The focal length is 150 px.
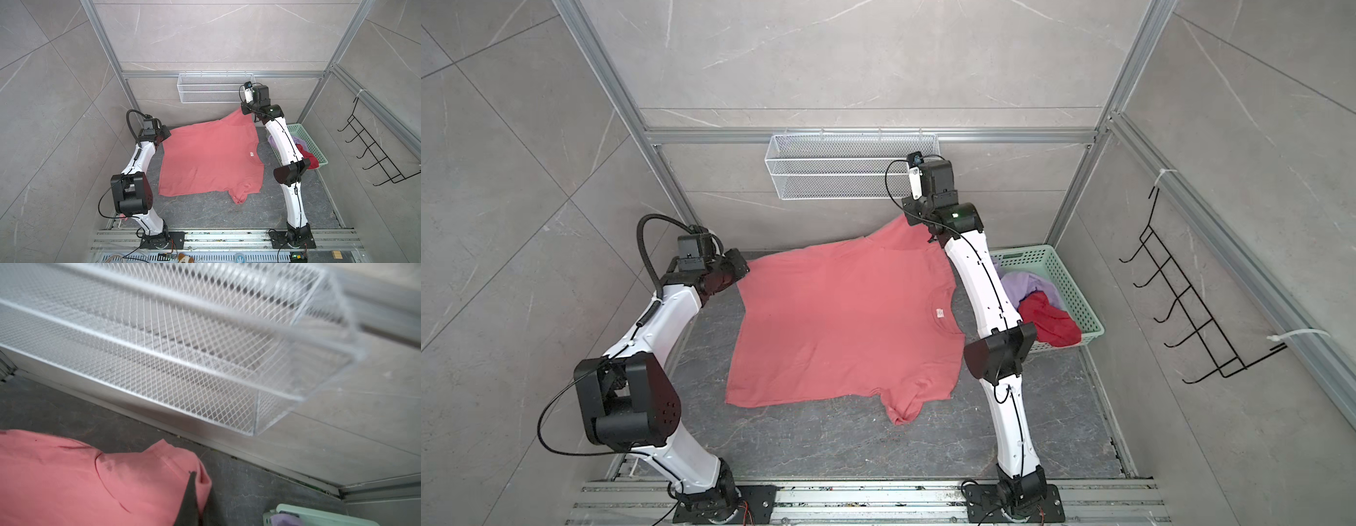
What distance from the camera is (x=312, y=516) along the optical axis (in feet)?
1.074

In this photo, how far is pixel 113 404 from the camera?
1.618ft

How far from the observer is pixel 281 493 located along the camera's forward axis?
416 mm

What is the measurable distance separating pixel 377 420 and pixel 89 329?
1.396 feet

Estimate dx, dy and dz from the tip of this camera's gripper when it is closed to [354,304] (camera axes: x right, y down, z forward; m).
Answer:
(0.158, -0.138, 0.058)

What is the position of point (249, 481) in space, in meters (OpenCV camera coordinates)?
(0.137, 0.232, 0.422)

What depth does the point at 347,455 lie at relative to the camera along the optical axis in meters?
0.344

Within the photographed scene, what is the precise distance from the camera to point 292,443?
0.371 m

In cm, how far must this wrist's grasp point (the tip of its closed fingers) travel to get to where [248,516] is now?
38.6

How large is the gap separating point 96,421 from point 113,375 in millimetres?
338

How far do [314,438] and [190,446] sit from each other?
1.040 ft

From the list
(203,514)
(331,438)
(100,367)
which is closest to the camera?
(203,514)

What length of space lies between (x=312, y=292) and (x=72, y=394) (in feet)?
2.115

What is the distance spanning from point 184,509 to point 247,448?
43.3 cm

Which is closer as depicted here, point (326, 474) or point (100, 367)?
point (100, 367)

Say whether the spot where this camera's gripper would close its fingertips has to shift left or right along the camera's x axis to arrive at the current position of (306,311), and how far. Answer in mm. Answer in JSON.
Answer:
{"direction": "right", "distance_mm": 109}

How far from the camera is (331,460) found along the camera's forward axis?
375 millimetres

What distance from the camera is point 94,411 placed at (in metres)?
0.464

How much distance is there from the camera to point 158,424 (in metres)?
0.476

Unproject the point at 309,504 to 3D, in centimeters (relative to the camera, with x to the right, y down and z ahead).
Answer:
(30.0, 28.7, 41.0)

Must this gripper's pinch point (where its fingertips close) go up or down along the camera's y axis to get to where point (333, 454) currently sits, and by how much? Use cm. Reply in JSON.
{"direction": "down", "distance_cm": 8.4}

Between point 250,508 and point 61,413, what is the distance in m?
0.597

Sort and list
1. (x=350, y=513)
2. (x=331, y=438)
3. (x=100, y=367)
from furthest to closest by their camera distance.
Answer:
(x=350, y=513) → (x=331, y=438) → (x=100, y=367)

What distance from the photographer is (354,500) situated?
0.430 meters

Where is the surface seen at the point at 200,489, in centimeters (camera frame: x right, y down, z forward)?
(-0.1, 4.6, 7.6)

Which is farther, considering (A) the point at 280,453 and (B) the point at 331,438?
(A) the point at 280,453

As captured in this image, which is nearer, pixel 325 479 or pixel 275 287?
pixel 275 287
